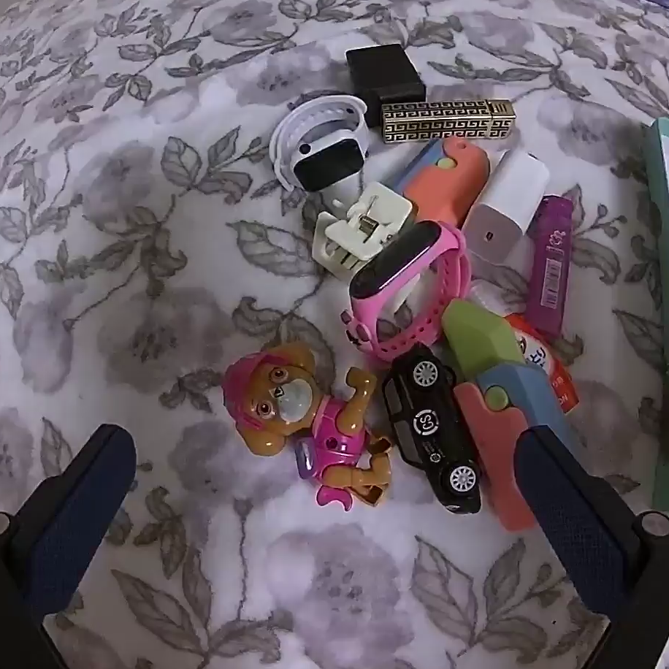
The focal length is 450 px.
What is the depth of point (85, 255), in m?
0.243
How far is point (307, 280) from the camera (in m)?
0.219
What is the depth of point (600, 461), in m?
0.167
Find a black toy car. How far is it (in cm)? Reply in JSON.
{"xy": [434, 442], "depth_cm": 15.6}
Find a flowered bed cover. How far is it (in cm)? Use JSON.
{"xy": [77, 235], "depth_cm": 25.0}
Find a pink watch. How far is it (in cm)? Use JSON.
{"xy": [431, 242], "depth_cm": 16.7}
